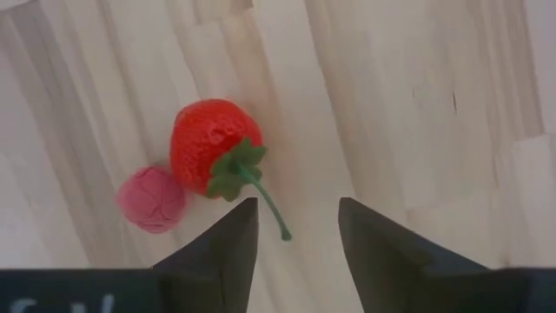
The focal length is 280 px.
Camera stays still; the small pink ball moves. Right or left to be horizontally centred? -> right
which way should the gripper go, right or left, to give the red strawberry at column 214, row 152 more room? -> right
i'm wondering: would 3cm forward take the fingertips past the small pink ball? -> Yes.
